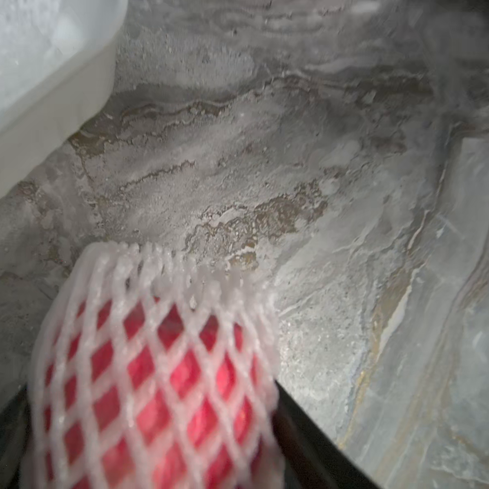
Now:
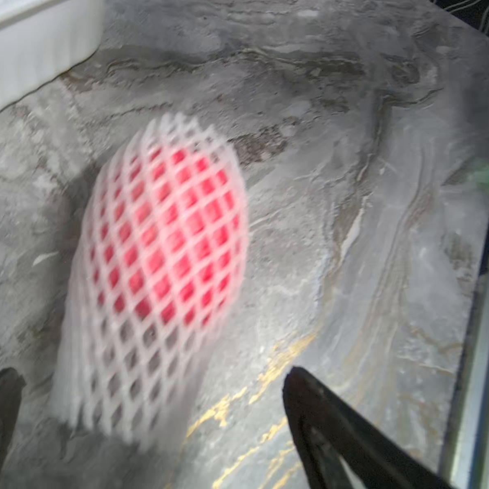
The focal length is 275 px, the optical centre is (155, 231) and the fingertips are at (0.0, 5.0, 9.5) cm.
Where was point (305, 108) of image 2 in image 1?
[352, 152]
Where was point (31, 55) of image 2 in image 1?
[34, 139]
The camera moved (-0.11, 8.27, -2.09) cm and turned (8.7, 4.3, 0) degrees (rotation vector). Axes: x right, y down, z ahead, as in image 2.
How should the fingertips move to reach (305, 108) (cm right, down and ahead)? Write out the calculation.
In image 1: (352, 152)
Lens distortion: small
Corrected for the turn = (352, 152) rotated by (-8.7, -4.3, 0) degrees = (317, 198)
Shift in y = 198 - 108 = 90 px
Pixels from centre = 198 - 231 = -33 px
Depth = (focal length * move down - pixels from centre * move ahead) / shift = (275 * 8.27 - (-33) * (-2.09)) / 90 = (2274.25 - 68.97) / 90 = 2205.28 / 90 = 24.5 cm
Right of the camera ~ 13.4 cm
Down from the camera ~ -10.2 cm
Offset = (right, down, depth) - fingertips = (13.4, -10.2, 24.5) - (0.0, 5.0, 9.5) = (13.4, -15.2, 15.0) cm
Between the fingers? no
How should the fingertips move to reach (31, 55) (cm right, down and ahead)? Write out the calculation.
In image 1: (34, 139)
Lens distortion: small
Corrected for the turn = (34, 139) rotated by (-8.7, -4.3, 0) degrees = (14, 181)
Shift in y = 181 - 55 = 126 px
Pixels from centre = 181 - 231 = -50 px
Depth = (focal length * move down - pixels from centre * move ahead) / shift = (275 * 8.27 - (-50) * (-2.09)) / 126 = (2274.25 - 104.5) / 126 = 2169.75 / 126 = 17.2 cm
Right of the camera ~ -7.8 cm
Down from the camera ~ -10.3 cm
Offset = (right, down, depth) - fingertips = (-7.8, -10.3, 17.2) - (0.0, 5.0, 9.5) = (-7.8, -15.3, 7.7) cm
Between the fingers? no
